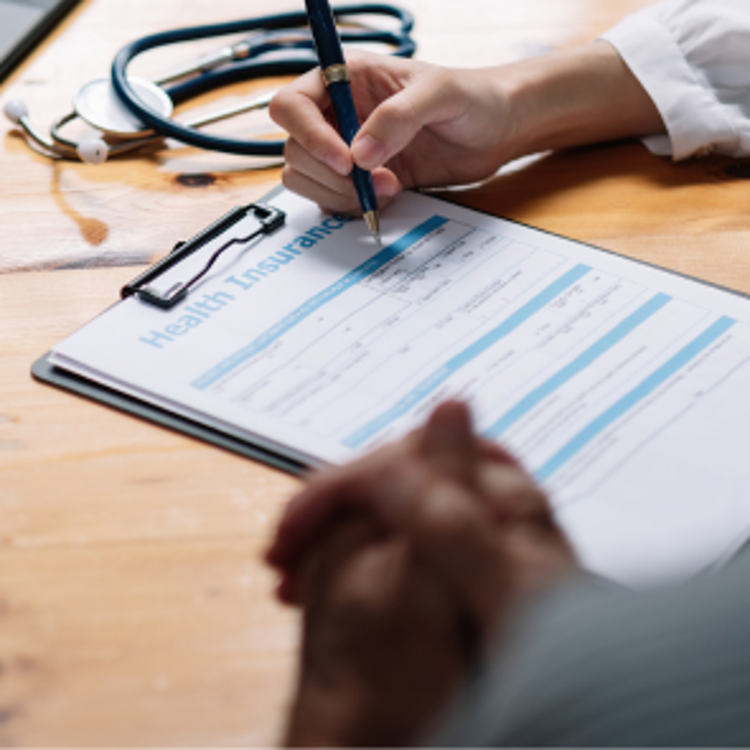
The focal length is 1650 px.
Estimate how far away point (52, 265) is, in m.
0.81
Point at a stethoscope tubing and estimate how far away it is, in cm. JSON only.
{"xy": [245, 69], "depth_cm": 94.9}
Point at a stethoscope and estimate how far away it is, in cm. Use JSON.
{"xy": [219, 69], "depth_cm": 94.6}
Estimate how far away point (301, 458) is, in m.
0.70
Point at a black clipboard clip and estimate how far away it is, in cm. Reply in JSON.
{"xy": [191, 247], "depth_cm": 80.4}
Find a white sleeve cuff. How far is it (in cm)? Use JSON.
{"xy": [672, 90], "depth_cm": 87.7}
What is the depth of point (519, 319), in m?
0.75
